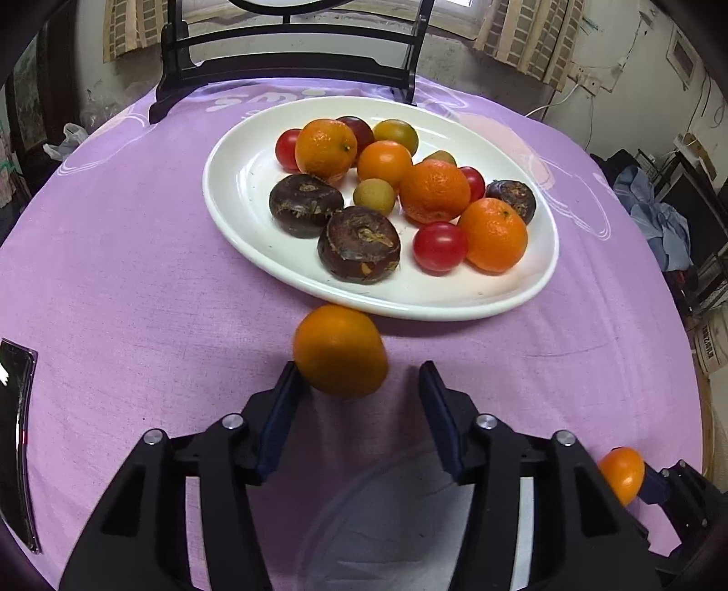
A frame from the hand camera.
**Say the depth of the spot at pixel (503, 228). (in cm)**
13.9 cm

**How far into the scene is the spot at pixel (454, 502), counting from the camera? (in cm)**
10.0 cm

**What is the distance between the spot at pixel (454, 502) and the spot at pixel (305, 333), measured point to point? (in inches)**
4.1 in

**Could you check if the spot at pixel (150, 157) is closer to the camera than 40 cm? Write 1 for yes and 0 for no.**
1

